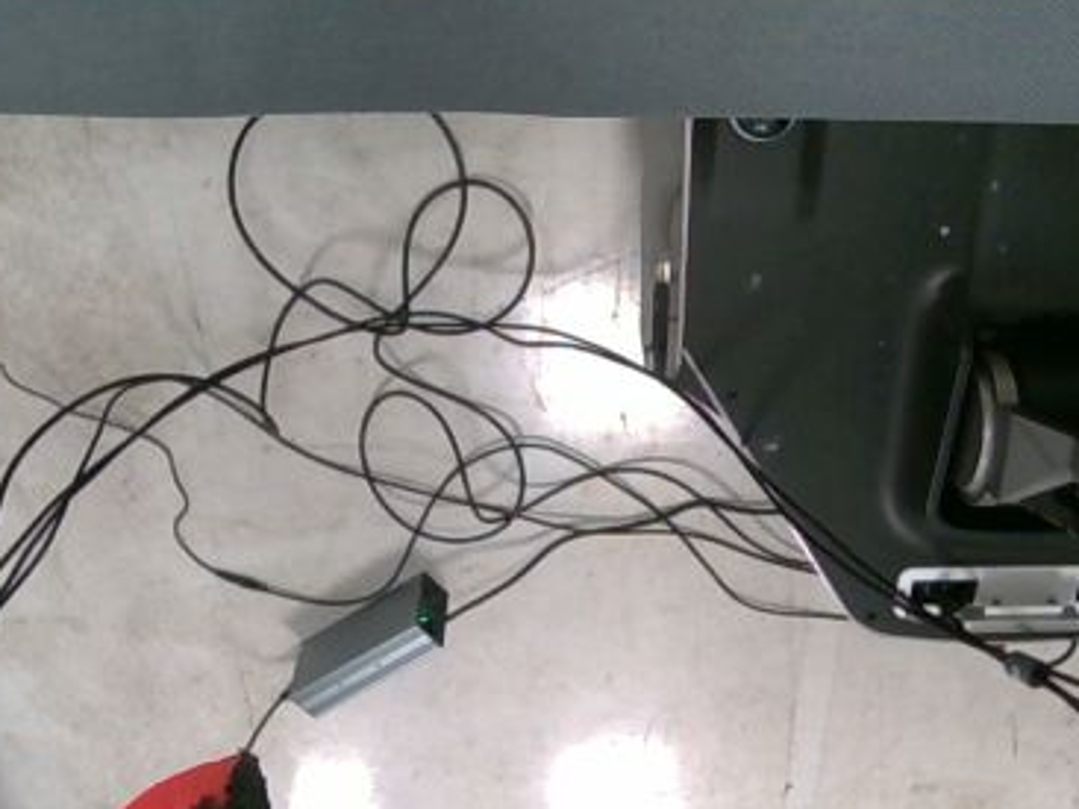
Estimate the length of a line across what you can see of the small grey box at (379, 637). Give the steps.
Actual span ≈ 22.2 cm
Edge pixels: (288, 690), (446, 599)
Apparent span = √((446 − 288)² + (690 − 599)²) = 182 px
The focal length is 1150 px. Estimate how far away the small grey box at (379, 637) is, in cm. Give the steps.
Distance = focal length × actual span ÷ apparent span = 1150 × 22.2 ÷ 182 = 140.3 cm
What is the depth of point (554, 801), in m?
1.685
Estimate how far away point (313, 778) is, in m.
1.638
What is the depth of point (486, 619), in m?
1.461
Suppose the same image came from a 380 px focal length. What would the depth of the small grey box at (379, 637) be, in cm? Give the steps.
Distance = focal length × actual span ÷ apparent span = 380 × 22.2 ÷ 182 = 46.4 cm
